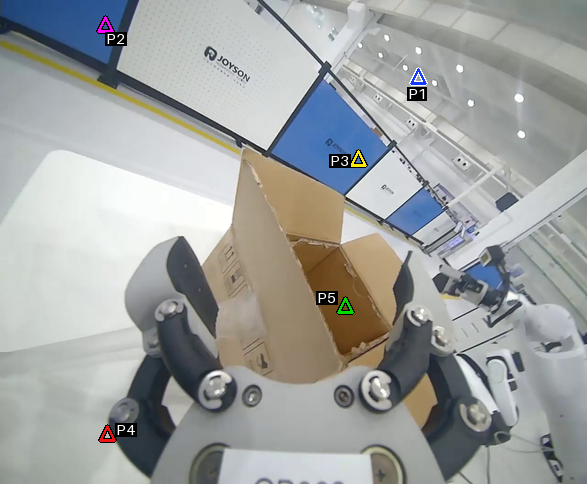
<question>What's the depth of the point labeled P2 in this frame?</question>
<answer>1.35 m</answer>
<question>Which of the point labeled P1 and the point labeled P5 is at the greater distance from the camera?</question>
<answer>the point labeled P1</answer>
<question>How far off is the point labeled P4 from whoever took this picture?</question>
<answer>0.22 m</answer>
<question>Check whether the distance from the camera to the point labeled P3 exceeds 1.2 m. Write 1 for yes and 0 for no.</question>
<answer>1</answer>
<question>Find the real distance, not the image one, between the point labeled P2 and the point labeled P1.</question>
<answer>7.03 m</answer>
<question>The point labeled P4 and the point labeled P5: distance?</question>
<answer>0.45 m</answer>
